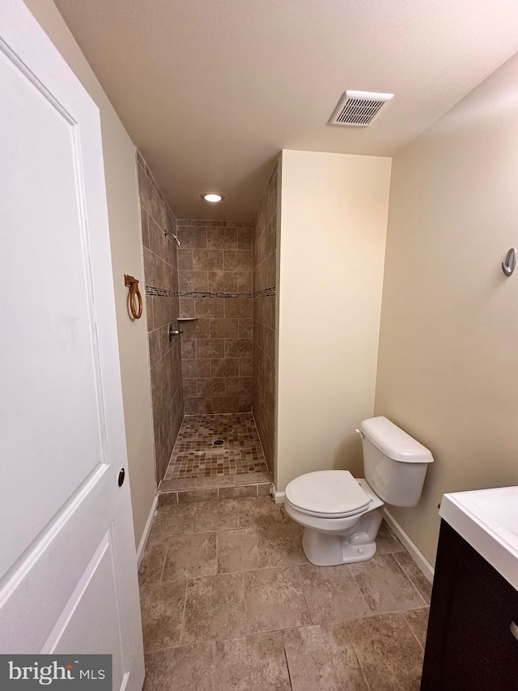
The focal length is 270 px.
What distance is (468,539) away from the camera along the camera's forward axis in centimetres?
76

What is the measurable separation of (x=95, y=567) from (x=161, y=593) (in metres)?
0.97

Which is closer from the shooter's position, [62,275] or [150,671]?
[62,275]

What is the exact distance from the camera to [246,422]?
3270mm

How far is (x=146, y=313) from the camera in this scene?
1790 mm

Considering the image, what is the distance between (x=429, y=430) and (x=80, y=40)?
2.19 m

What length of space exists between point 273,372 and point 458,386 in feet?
3.67

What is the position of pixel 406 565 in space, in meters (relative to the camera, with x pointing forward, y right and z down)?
(1.57, 0.84, 1.25)

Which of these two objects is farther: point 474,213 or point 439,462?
point 439,462

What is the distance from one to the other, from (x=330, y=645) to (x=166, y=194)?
10.0 ft

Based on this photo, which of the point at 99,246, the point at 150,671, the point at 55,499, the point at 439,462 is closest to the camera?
the point at 55,499

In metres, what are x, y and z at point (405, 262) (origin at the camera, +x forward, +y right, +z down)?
(1.62, 0.87, -0.49)

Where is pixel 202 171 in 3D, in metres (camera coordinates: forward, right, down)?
(1.89, -0.39, -1.20)

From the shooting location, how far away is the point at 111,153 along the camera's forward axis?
127 centimetres

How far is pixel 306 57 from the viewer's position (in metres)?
1.00

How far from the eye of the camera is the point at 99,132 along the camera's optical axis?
2.68 ft

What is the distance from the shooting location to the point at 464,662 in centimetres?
78

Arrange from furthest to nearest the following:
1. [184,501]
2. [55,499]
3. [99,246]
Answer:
[184,501] → [99,246] → [55,499]

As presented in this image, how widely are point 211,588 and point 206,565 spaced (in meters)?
0.13

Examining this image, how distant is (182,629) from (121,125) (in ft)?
7.95

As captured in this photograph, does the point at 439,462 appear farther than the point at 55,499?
Yes

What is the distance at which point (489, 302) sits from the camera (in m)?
1.13

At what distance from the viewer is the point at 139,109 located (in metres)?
1.28
